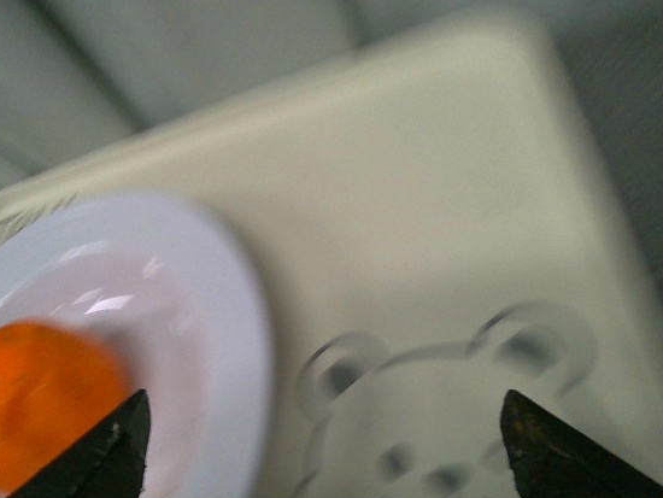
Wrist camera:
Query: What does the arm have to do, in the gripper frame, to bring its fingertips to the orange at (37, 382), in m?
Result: 0.096 metres to the left, 0.046 metres down, 0.060 metres forward.
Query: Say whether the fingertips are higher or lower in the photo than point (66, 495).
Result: Higher.
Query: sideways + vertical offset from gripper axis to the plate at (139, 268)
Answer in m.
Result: 0.071 metres to the left, 0.028 metres down.
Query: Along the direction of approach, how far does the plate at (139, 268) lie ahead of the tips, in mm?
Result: 118 millimetres.
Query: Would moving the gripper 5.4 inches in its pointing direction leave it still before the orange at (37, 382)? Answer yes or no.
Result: No.
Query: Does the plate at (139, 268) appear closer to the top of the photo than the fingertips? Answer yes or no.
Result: Yes.
